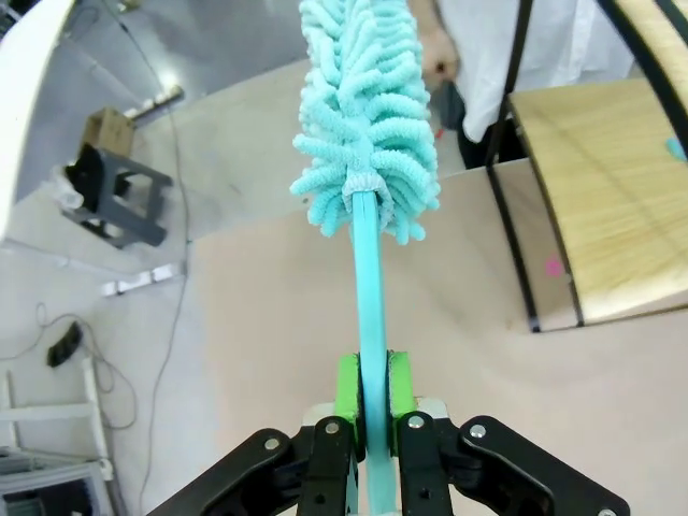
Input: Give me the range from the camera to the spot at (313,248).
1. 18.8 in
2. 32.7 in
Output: 1. 18.8 in
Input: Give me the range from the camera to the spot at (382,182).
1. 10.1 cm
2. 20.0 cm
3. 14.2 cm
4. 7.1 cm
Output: 3. 14.2 cm
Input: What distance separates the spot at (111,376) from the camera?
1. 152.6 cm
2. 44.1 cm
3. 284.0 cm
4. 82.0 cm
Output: 1. 152.6 cm
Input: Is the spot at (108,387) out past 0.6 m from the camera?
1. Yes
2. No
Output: 1. Yes
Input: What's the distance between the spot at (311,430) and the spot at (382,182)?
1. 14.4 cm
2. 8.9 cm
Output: 2. 8.9 cm
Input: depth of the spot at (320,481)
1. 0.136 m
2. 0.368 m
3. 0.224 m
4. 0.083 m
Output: 4. 0.083 m
